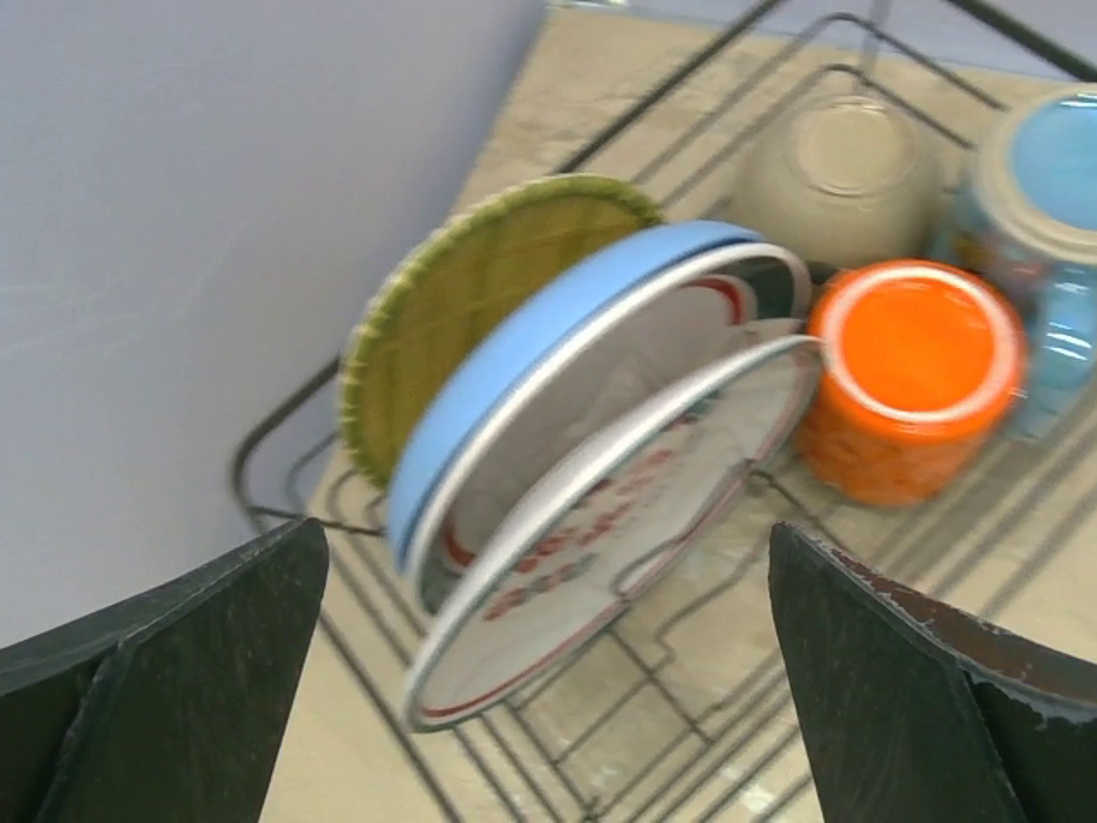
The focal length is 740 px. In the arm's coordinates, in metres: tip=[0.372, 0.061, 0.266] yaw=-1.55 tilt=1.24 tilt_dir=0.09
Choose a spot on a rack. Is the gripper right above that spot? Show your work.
Rack: at (648, 736)
Where the gripper would land: (654, 651)
Error right in the picture: about -0.004 m
Error up in the picture: about -0.041 m
Picture right, in the arm's axes = (cos(yaw), sin(yaw)) = (cos(-1.55), sin(-1.55)) = (0.021, -1.000)
Picture up, in the arm's axes = (-sin(yaw), cos(yaw)) = (1.000, 0.021)
Move = error right * picture right + error up * picture up = -0.004 * (0.021, -1.000) + (-0.041) * (1.000, 0.021) = (-0.041, 0.003) m
Target = tip + move = (0.372, 0.061) + (-0.041, 0.003) = (0.331, 0.064) m
Distance to move = sqrt((-0.041)^2 + 0.003^2) = 0.041 m
Lined up (within 0.02 m)? 0.041 >= 0.02, so no
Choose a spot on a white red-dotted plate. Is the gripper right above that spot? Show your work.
White red-dotted plate: at (609, 518)
Where the gripper would land: (654, 651)
Error right in the picture: about -0.005 m
Error up in the picture: about 0.038 m
Picture right, in the arm's axes = (cos(yaw), sin(yaw)) = (cos(-1.55), sin(-1.55)) = (0.021, -1.000)
Picture up, in the arm's axes = (-sin(yaw), cos(yaw)) = (1.000, 0.021)
Move = error right * picture right + error up * picture up = -0.005 * (0.021, -1.000) + 0.038 * (1.000, 0.021) = (0.038, 0.006) m
Target = tip + move = (0.372, 0.061) + (0.038, 0.006) = (0.410, 0.067) m
Distance to move = sqrt(0.038^2 + 0.006^2) = 0.038 m
Lined up (within 0.02 m)? 0.038 >= 0.02, so no
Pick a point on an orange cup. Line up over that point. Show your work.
Orange cup: at (916, 326)
Where the gripper would land: (654, 651)
Error right in the picture: about 0.119 m
Error up in the picture: about 0.114 m
Picture right, in the arm's axes = (cos(yaw), sin(yaw)) = (cos(-1.55), sin(-1.55)) = (0.021, -1.000)
Picture up, in the arm's axes = (-sin(yaw), cos(yaw)) = (1.000, 0.021)
Move = error right * picture right + error up * picture up = 0.119 * (0.021, -1.000) + 0.114 * (1.000, 0.021) = (0.116, -0.117) m
Target = tip + move = (0.372, 0.061) + (0.116, -0.117) = (0.488, -0.056) m
Distance to move = sqrt(0.116^2 + (-0.117)^2) = 0.165 m
Lined up already (within 0.02 m)? 0.165 >= 0.02, so no
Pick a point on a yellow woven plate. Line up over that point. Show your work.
Yellow woven plate: at (497, 252)
Where the gripper would land: (654, 651)
Error right in the picture: about -0.043 m
Error up in the picture: about 0.136 m
Picture right, in the arm's axes = (cos(yaw), sin(yaw)) = (cos(-1.55), sin(-1.55)) = (0.021, -1.000)
Picture up, in the arm's axes = (-sin(yaw), cos(yaw)) = (1.000, 0.021)
Move = error right * picture right + error up * picture up = -0.043 * (0.021, -1.000) + 0.136 * (1.000, 0.021) = (0.135, 0.046) m
Target = tip + move = (0.372, 0.061) + (0.135, 0.046) = (0.507, 0.107) m
Distance to move = sqrt(0.135^2 + 0.046^2) = 0.143 m
Lined up already (within 0.02 m)? 0.143 >= 0.02, so no
